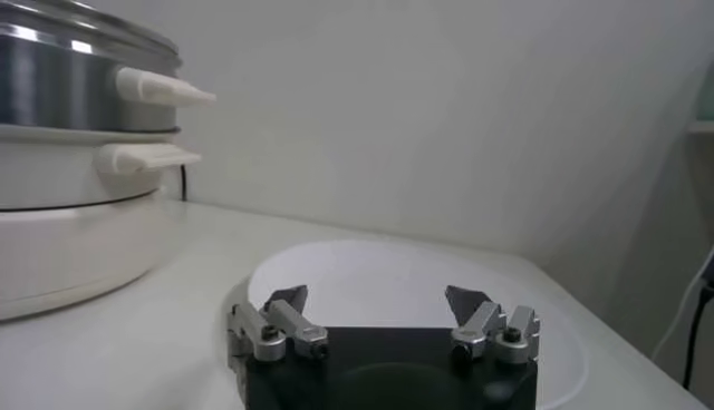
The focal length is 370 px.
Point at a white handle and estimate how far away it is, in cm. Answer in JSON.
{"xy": [147, 87], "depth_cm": 27.8}
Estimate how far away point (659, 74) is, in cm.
58.8
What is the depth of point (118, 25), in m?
0.273
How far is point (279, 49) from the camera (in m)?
0.598
